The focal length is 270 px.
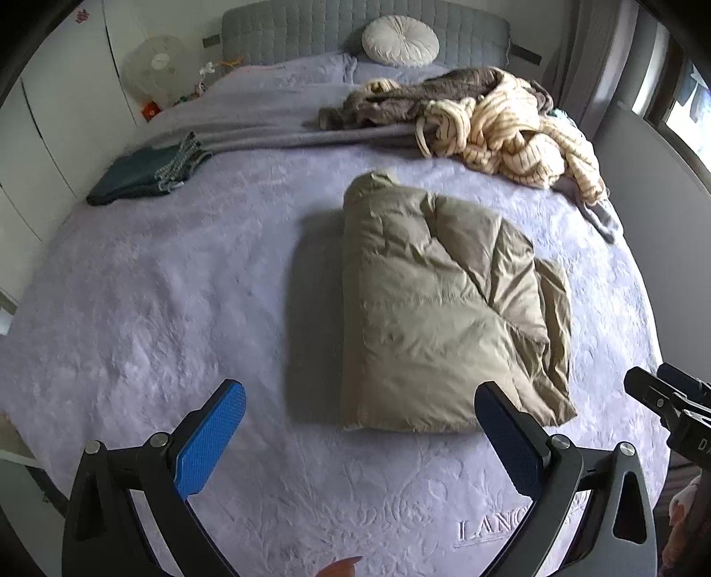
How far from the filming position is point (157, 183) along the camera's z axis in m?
0.467

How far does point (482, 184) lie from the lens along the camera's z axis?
1.733ft

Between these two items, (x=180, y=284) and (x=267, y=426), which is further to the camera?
(x=180, y=284)

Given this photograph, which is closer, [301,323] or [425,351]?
[425,351]

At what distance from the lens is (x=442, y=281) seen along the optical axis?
26.7cm

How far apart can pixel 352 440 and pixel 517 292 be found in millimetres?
245

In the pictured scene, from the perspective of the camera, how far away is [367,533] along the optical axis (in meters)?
0.217

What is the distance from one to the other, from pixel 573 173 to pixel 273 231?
731 millimetres

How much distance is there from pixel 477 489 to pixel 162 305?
0.501 m

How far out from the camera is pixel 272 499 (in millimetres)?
241

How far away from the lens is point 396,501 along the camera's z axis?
0.783 ft

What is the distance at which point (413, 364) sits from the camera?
0.770 ft

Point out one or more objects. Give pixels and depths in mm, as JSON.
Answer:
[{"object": "folded dark-green garment", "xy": [142, 173], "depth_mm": 486}, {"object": "lavender embossed bedspread", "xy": [156, 311], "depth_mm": 348}, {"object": "khaki puffer jacket", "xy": [445, 311], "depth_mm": 254}]

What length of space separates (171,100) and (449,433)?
7.444ft

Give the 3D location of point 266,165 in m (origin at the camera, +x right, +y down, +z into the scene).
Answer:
(-0.202, -0.305, 0.534)

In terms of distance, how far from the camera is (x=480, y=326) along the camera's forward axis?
0.243 meters

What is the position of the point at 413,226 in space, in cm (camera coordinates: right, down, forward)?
(6.3, -8.7, 30.2)

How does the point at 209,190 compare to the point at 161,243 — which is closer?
the point at 161,243
